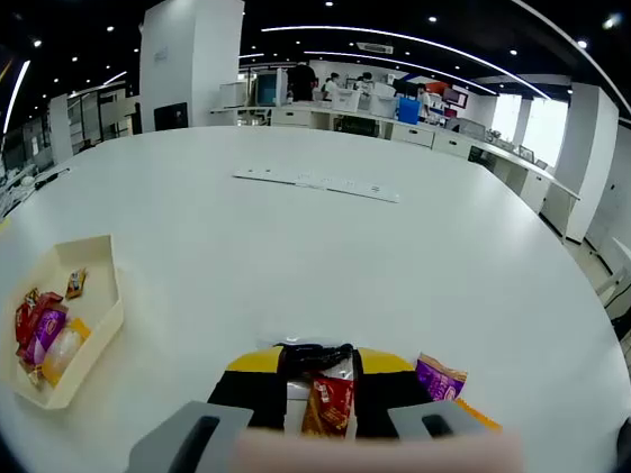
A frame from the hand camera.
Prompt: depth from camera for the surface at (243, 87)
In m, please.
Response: 2.194 m

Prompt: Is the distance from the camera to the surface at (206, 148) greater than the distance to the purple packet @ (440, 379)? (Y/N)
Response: Y

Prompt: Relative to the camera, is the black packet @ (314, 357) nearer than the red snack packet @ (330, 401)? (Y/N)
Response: N

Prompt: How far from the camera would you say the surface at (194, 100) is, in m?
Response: 2.191 m

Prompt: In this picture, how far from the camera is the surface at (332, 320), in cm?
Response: 17.4 cm

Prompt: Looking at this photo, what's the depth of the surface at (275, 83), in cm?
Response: 198.9 cm

